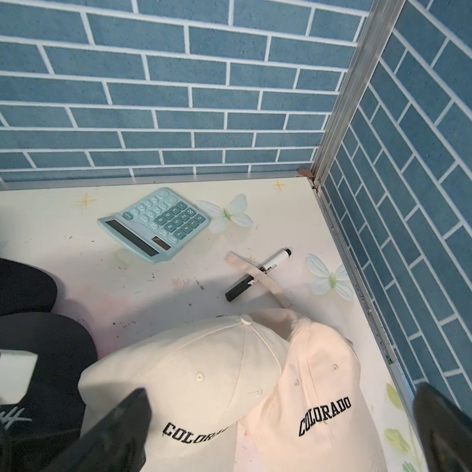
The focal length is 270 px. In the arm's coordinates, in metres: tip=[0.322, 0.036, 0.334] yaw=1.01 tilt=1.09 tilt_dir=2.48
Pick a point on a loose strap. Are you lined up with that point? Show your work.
Loose strap: at (271, 288)
Where the gripper would land if lowered vertically: (231, 431)
Offset right in the picture ≈ 0.052 m
Offset up in the picture ≈ 0.203 m
Picture right, in the arm's axes = (cos(yaw), sin(yaw)) = (cos(1.01), sin(1.01)) = (0.532, 0.847)
Picture up, in the arm's axes = (-sin(yaw), cos(yaw)) = (-0.847, 0.532)
Move = offset right · picture right + offset up · picture up = 0.052 · (0.532, 0.847) + 0.203 · (-0.847, 0.532) = (-0.144, 0.152) m
Goal = tip + move = (0.322, 0.036) + (-0.144, 0.152) = (0.178, 0.188) m
Length of the move = √((-0.144)² + 0.152²) = 0.209 m
Lined up (within 0.02 m)? 0.209 ≥ 0.02, so no
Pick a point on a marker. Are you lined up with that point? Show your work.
Marker: at (277, 258)
Where the gripper would land if lowered vertically: (231, 431)
Offset right in the picture ≈ 0.064 m
Offset up in the picture ≈ 0.265 m
Picture right, in the arm's axes = (cos(yaw), sin(yaw)) = (cos(1.01), sin(1.01)) = (0.532, 0.847)
Picture up, in the arm's axes = (-sin(yaw), cos(yaw)) = (-0.847, 0.532)
Move = offset right · picture right + offset up · picture up = 0.064 · (0.532, 0.847) + 0.265 · (-0.847, 0.532) = (-0.190, 0.195) m
Goal = tip + move = (0.322, 0.036) + (-0.190, 0.195) = (0.132, 0.231) m
Length of the move = √((-0.190)² + 0.195²) = 0.272 m
Lined up (within 0.02 m)? 0.272 ≥ 0.02, so no
